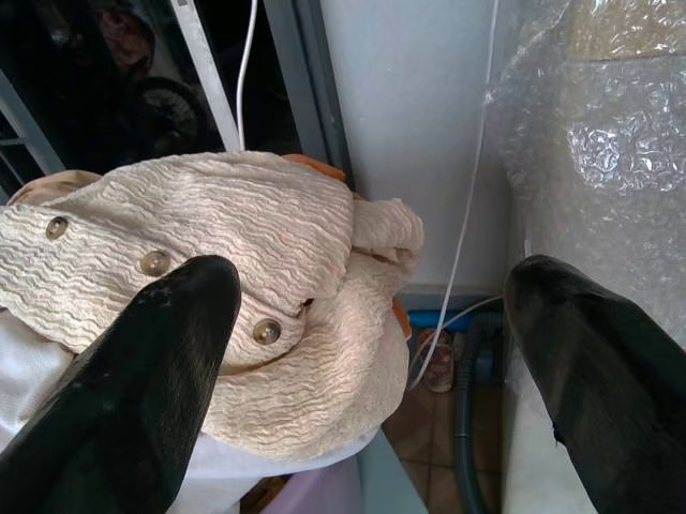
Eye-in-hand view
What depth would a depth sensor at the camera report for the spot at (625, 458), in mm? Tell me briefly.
Somewhere near 65 millimetres.
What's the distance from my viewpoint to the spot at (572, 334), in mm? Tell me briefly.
The depth is 75 millimetres.
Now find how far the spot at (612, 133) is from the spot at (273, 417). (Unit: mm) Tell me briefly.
About 214 millimetres apart.
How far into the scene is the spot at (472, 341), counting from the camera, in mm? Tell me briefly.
Roughly 864 millimetres.
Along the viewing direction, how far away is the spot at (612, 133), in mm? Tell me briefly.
219 millimetres or so.
